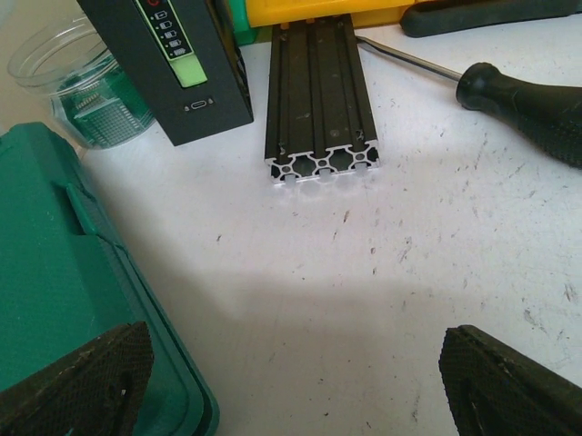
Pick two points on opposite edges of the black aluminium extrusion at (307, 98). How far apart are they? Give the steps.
Actual span ≈ 5.8 cm
Edges: (267, 105), (366, 90)
Span in the image = √((366 − 267)² + (105 − 90)²) = 100 px
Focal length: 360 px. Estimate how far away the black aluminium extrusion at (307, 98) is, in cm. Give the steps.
Depth = focal length × actual span / span in the image = 360 × 5.8 / 100 = 20.9 cm
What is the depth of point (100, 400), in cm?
7.2
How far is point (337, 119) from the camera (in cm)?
19.2
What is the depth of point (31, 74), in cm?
25.6
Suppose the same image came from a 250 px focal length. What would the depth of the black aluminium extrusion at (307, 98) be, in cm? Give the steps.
Depth = focal length × actual span / span in the image = 250 × 5.8 / 100 = 14.5 cm
